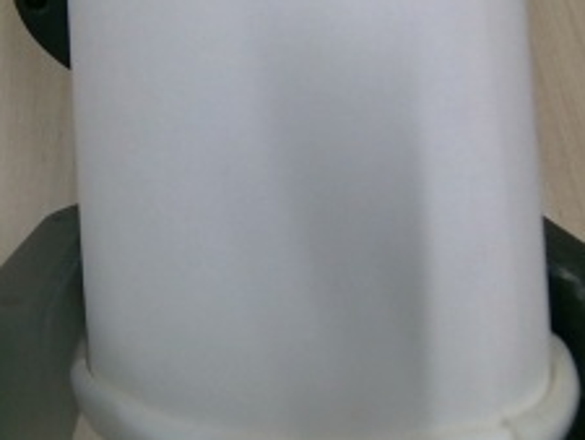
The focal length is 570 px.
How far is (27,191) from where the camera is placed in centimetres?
15.1

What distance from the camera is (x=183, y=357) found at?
0.202 feet

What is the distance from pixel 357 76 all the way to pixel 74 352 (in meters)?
0.050

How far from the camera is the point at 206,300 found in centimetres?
6.0

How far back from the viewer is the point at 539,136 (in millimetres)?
164

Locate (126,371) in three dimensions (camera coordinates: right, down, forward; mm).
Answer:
(-20, 18, 65)

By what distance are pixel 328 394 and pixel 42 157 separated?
12.5 cm

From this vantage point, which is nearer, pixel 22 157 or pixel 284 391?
pixel 284 391

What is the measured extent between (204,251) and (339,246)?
0.014 m

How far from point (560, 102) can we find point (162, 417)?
148 mm

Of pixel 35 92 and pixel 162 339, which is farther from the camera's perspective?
pixel 35 92

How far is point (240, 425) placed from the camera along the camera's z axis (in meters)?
0.061

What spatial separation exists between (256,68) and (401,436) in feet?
0.134

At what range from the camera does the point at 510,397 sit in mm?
65

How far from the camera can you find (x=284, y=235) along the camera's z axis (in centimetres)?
5.8

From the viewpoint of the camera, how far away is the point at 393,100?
0.184 feet

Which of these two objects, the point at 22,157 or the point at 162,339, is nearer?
the point at 162,339

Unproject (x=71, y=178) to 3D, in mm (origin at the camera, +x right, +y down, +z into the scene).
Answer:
(-62, -12, 153)

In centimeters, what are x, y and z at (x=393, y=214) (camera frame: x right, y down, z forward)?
(1.0, -0.1, 5.8)

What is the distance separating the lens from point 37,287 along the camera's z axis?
7.1cm
